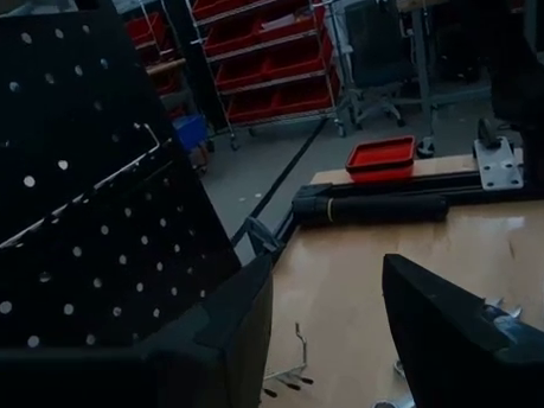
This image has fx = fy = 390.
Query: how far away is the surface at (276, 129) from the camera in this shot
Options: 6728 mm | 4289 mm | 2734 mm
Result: 4289 mm
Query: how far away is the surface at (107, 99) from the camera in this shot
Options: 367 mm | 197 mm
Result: 367 mm
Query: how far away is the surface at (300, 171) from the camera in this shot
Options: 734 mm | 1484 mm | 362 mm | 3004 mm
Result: 3004 mm
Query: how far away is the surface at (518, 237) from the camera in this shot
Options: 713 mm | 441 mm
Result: 441 mm
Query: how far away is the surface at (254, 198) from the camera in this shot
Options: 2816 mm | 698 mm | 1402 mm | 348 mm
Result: 2816 mm
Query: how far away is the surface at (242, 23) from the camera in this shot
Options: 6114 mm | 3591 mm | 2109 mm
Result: 3591 mm
